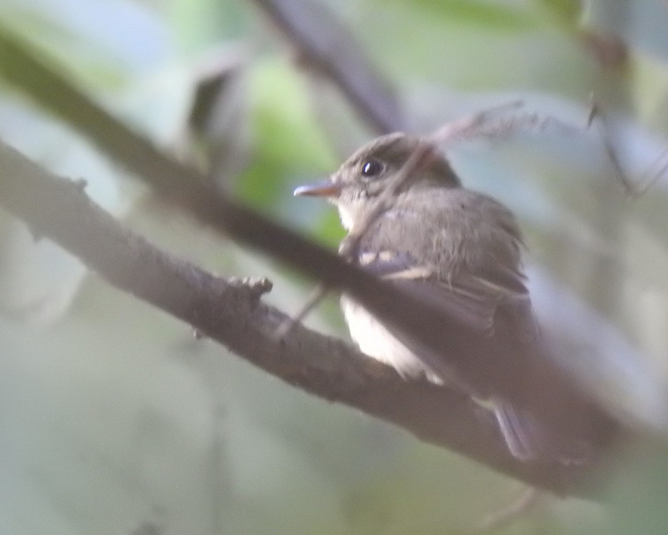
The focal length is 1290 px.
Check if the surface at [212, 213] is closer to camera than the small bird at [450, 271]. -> Yes.
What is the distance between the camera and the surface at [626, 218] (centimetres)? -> The depth is 31.7 centimetres.
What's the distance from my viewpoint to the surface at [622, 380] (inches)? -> Estimated at 11.6 inches.
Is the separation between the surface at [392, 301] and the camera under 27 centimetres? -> Yes.
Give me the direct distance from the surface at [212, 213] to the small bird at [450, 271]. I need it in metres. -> Looks like 0.162 metres.
